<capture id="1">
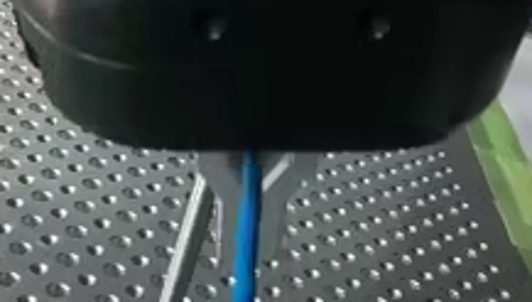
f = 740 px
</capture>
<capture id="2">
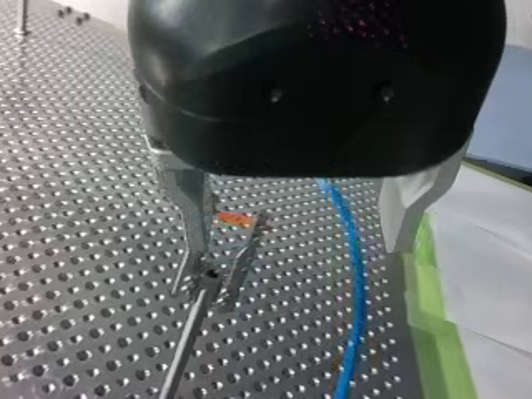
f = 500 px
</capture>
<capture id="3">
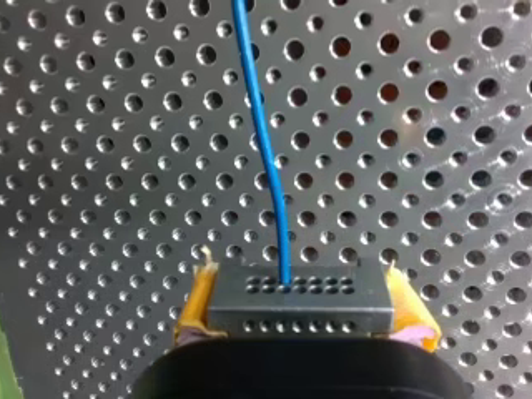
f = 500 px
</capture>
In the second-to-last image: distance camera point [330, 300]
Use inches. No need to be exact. That's 18 in.
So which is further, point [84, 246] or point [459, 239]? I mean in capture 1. That would be point [459, 239].
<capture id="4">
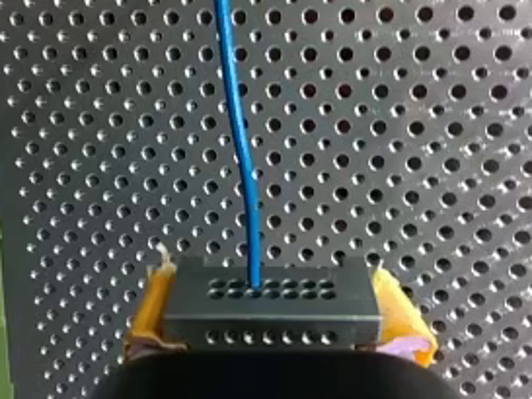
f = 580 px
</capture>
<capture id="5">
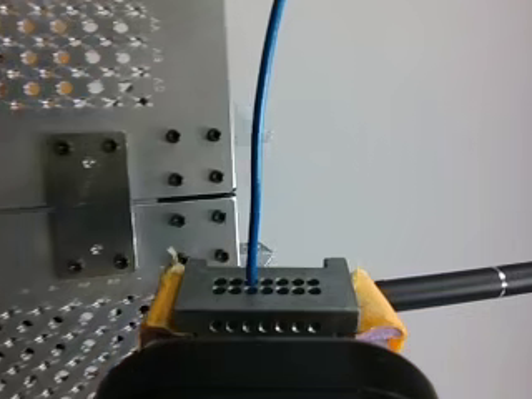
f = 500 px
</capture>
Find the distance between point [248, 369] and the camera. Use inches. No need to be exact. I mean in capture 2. About 14 in from the camera.
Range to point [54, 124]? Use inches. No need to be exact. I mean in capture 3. It's roughly 10 in from the lens.
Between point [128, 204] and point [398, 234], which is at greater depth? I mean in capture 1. That's point [398, 234].
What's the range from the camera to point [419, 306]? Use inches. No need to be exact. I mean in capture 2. Maybe 19 in.
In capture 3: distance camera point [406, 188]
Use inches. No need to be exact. Estimated at 9 in.
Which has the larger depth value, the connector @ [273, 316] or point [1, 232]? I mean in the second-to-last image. point [1, 232]
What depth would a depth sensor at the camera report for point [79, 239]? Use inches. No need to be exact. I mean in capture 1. Its depth is about 12 in.
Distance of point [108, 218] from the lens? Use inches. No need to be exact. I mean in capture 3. 11 in.
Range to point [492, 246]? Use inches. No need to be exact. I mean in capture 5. 19 in or so.
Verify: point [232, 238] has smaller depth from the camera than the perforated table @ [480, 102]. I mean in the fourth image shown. no
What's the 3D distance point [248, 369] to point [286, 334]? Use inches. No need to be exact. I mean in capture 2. I get 2 in.
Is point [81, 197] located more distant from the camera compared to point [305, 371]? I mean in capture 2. yes
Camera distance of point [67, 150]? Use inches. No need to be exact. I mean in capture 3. I'd estimate 10 in.
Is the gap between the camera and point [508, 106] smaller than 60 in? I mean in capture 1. yes
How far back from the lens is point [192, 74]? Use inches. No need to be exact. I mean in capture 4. 14 in from the camera.
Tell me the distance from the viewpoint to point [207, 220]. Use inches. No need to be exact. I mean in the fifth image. Its depth is about 15 in.
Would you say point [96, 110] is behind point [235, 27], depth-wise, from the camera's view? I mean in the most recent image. no
